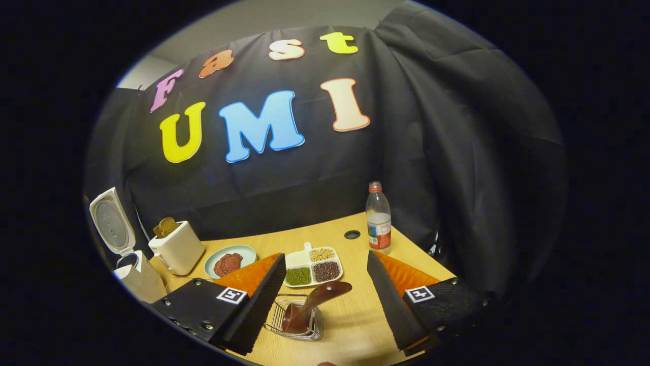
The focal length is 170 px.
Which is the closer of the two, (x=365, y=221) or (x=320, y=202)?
(x=365, y=221)

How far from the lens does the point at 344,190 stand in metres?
0.705

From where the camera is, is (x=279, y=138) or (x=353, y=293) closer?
(x=353, y=293)

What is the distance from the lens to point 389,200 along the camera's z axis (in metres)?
0.717

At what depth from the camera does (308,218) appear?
27.97 inches

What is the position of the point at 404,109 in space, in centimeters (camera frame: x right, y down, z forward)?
(35.4, -38.4, 59.1)

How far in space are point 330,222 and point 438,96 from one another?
0.763 metres

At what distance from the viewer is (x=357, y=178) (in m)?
0.701

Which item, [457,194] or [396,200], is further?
[396,200]

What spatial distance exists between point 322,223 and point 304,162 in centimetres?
29.8

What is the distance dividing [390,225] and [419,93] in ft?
2.070

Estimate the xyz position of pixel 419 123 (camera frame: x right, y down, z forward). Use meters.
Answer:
(0.409, -0.307, 0.576)

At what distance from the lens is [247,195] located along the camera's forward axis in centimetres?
66.2

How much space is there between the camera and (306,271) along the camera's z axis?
37.2cm

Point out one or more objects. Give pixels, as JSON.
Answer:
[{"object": "wire-mesh chopstick holder", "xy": [317, 328]}]

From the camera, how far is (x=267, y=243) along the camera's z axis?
56.4cm

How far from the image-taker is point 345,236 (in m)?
0.531

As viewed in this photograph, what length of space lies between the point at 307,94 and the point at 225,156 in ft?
1.582
